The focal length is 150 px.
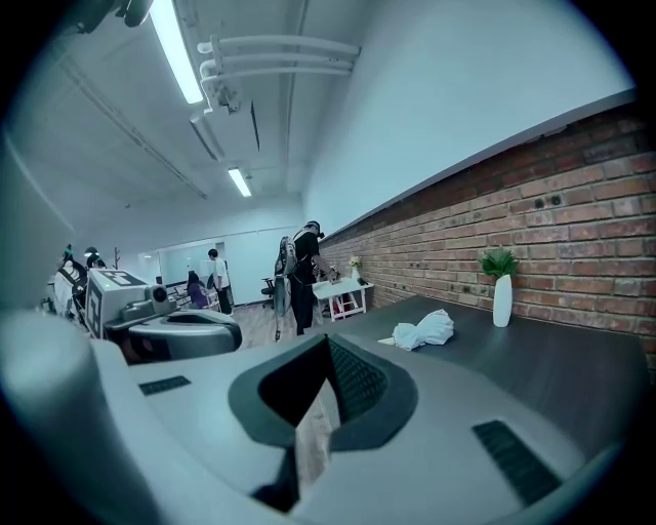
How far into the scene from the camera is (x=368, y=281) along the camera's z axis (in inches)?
67.55

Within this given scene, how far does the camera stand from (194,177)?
9.309 feet

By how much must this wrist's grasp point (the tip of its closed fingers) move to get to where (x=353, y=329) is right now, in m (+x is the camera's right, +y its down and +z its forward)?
(0.133, 0.304, 0.621)

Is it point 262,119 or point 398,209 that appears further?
point 262,119

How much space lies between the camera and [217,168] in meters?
2.829

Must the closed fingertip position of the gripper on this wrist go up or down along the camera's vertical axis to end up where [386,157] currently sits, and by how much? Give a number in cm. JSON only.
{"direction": "up", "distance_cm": 73.4}

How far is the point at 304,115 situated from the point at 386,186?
1.995m

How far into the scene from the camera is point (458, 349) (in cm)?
39.2

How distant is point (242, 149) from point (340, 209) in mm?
1799

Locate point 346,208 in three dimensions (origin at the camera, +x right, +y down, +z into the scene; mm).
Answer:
(212, -548, 1660)

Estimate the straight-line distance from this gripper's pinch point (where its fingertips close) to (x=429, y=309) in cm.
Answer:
88.8

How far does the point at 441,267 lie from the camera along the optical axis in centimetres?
80.2

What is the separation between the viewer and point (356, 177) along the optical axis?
1.353m

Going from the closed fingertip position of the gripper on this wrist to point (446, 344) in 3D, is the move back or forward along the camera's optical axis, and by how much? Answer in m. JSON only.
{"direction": "forward", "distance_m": 0.336}

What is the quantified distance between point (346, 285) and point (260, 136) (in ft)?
9.042

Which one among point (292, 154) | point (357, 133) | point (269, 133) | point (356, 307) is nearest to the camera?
point (357, 133)

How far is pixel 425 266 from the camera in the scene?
3.015 feet

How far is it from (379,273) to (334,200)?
1.143m

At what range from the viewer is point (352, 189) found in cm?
147.9

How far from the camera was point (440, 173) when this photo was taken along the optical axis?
59.1cm

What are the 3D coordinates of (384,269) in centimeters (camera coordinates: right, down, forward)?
(53.0, 10.2, 138.6)

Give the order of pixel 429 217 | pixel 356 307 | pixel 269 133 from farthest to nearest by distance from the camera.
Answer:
pixel 269 133 > pixel 356 307 > pixel 429 217

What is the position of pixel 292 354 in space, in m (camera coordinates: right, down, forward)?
(-0.019, 0.053, 0.077)

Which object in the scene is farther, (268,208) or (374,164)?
(268,208)

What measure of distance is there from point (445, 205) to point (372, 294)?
1.187 meters

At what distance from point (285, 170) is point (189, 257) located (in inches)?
155.13

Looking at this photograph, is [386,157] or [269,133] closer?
[386,157]
